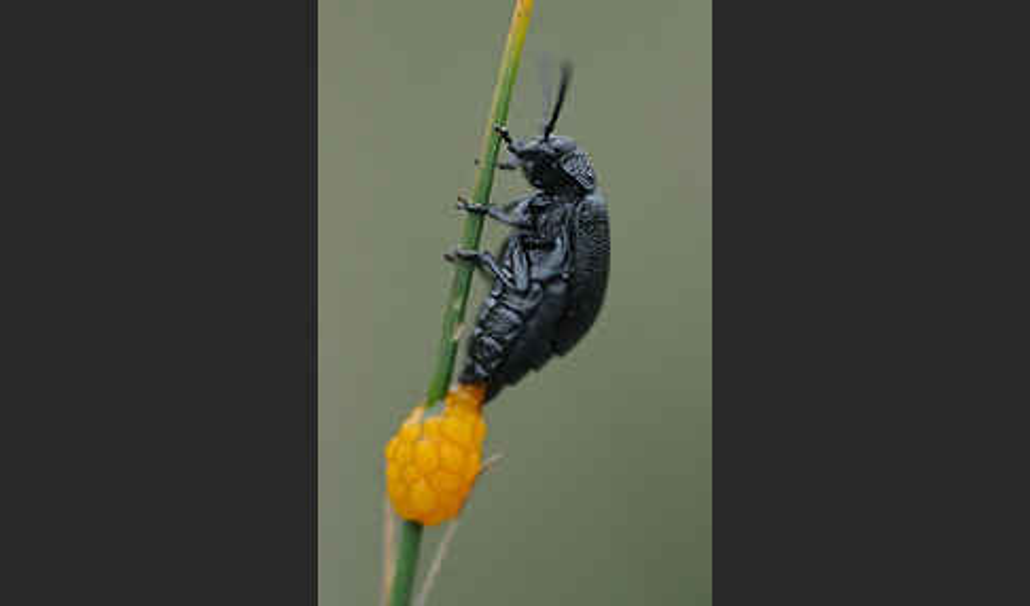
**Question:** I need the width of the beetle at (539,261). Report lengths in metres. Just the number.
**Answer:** 0.005

